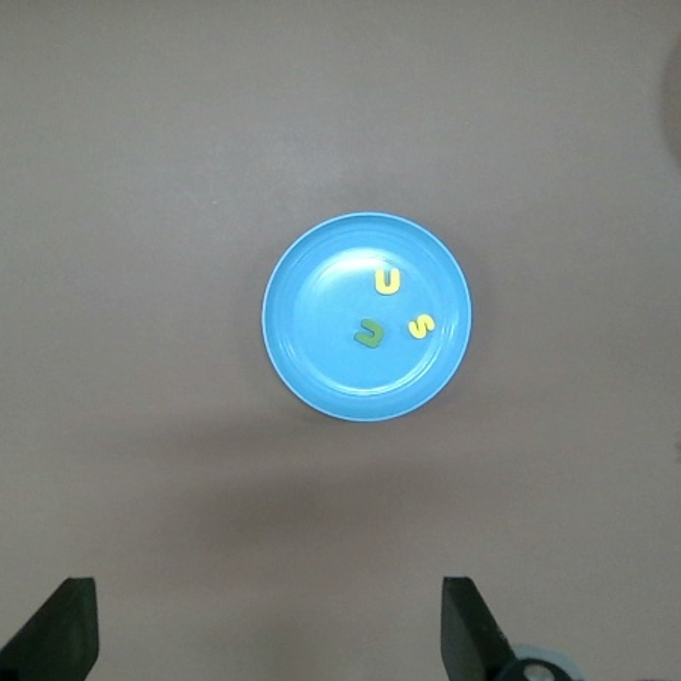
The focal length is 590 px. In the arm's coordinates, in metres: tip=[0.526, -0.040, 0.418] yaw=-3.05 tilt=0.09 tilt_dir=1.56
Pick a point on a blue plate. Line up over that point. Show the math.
Blue plate: pixel (366, 301)
Where the gripper would land: (301, 357)
Error right in the picture ~ 0.064 m
Error up in the picture ~ 0.052 m
Picture right, in the arm's axes = (cos(yaw), sin(yaw)) = (cos(-3.05), sin(-3.05)) = (-0.996, -0.091)
Picture up, in the arm's axes = (-sin(yaw), cos(yaw)) = (0.091, -0.996)
Move = error right * picture right + error up * picture up = 0.064 * (-0.996, -0.091) + 0.052 * (0.091, -0.996) = (-0.059, -0.058) m
New position = tip + move = (0.526, -0.040) + (-0.059, -0.058) = (0.467, -0.098) m
Distance to move = sqrt((-0.059)**2 + (-0.058)**2) = 0.083 m
Lined up before moving (within 0.02 m)? 0.083 >= 0.02, so no
